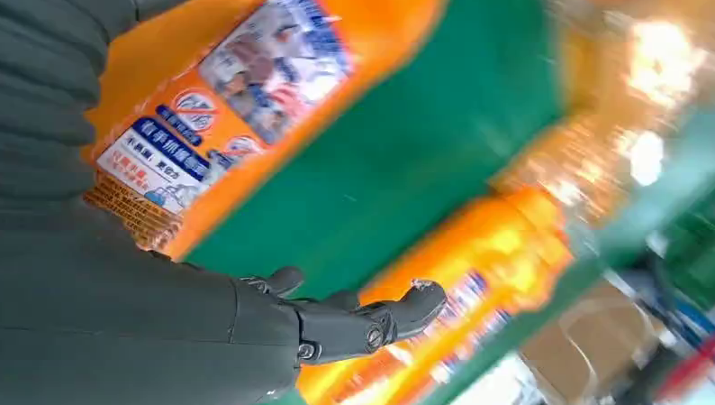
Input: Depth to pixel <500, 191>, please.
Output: 0.370 m
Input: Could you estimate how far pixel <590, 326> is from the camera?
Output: 0.656 m
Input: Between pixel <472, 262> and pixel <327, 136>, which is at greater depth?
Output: pixel <472, 262>
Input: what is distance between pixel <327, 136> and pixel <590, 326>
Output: 0.633 m
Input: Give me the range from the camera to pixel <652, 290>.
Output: 0.675 m
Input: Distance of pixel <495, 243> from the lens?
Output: 0.340 m
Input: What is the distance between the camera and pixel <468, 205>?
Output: 0.367 m
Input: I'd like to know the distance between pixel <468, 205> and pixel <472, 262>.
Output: 0.058 m
